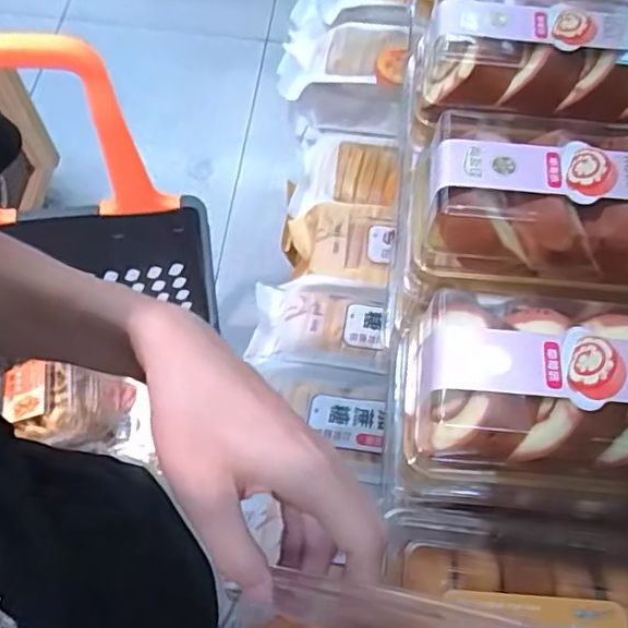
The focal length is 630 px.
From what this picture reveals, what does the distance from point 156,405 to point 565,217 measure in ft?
0.82

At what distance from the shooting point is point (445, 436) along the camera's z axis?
0.32m

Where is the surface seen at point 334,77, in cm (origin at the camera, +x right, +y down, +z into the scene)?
(2.5, -27.5, 77.5)

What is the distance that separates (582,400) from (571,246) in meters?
0.11

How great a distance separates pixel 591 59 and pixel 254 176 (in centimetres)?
132.4

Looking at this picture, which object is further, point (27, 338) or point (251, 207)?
point (251, 207)

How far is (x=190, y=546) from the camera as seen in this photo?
0.47m

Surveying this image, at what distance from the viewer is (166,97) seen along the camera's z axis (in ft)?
5.97

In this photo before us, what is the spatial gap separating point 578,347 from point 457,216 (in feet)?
0.33

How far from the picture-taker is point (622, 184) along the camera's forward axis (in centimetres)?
35.9

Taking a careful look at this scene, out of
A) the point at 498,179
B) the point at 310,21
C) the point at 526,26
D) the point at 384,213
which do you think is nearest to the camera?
the point at 498,179

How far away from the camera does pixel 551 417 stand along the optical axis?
30.8 centimetres

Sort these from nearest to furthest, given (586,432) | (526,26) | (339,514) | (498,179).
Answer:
(339,514), (586,432), (498,179), (526,26)

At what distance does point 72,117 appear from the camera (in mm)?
1711

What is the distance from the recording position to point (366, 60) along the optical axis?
0.79 meters

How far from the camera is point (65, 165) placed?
176.0 cm

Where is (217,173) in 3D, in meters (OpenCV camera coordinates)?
(-0.252, -0.364, 1.726)

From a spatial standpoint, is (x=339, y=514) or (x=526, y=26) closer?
(x=339, y=514)

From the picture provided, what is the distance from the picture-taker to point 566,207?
36.2 centimetres

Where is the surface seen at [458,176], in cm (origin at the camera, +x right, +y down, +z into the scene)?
(8.3, -7.8, 36.8)

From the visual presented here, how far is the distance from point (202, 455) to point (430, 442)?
0.13 metres

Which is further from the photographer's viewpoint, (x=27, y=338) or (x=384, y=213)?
(x=384, y=213)

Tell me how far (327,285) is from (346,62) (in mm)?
277
